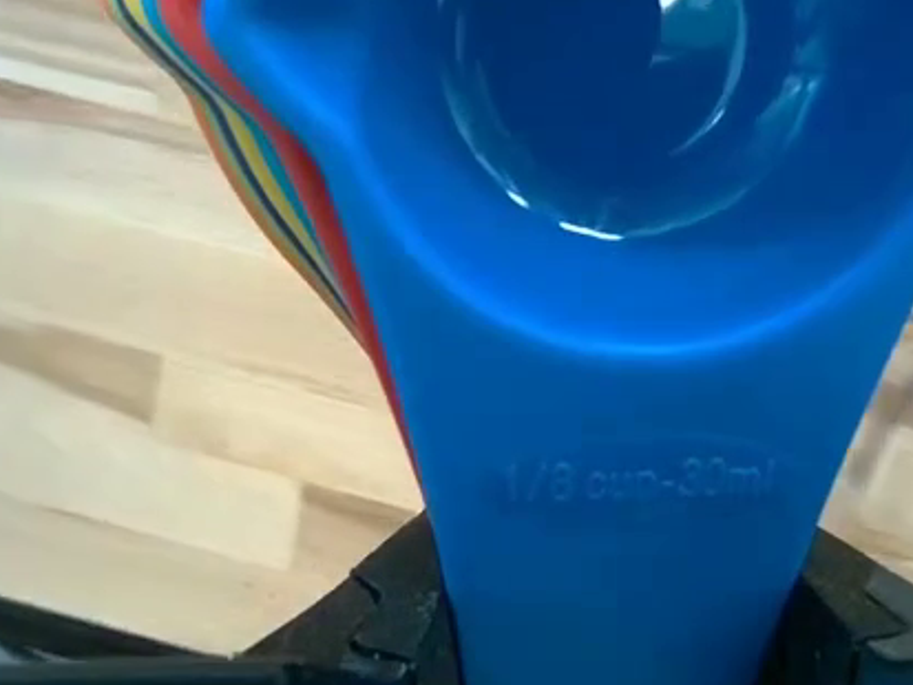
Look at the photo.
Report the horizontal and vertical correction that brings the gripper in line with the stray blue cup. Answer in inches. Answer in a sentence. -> In the plane at right angles to the fingers, the tool must move to align with the stray blue cup by 0.1 inches right and 2.0 inches up.
